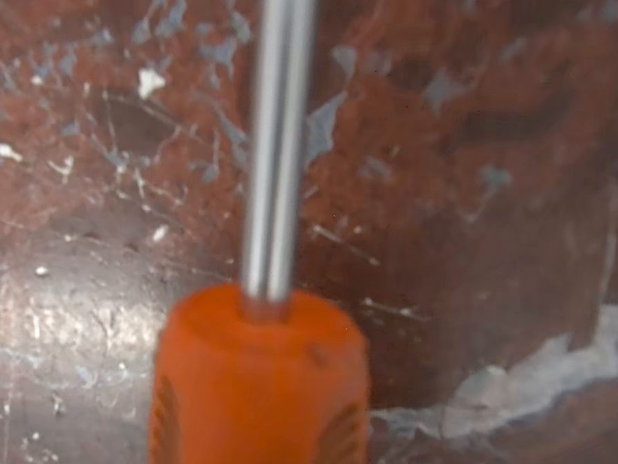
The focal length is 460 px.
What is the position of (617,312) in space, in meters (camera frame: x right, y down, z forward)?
(0.051, 0.013, 0.091)

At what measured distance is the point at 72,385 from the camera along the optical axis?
9.2 centimetres

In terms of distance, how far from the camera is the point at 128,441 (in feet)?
0.32

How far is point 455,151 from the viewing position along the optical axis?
0.266 feet

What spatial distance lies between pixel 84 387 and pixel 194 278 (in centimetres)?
3.6

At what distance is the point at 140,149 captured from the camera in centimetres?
7.8

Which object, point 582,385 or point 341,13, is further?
point 582,385

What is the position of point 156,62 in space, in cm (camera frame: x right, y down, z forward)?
(-2.5, -2.6, 7.4)

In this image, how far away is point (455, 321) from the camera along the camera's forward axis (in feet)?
0.30

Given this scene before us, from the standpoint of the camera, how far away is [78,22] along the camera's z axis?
0.235 ft

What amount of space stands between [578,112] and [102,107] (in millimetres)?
75

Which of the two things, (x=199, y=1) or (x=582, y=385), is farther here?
(x=582, y=385)

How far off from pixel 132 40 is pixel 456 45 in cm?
5.0

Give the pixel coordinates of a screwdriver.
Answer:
(258, 454)

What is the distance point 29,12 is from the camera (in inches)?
2.78

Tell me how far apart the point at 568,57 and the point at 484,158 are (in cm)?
1.6

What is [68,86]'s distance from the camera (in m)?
0.07
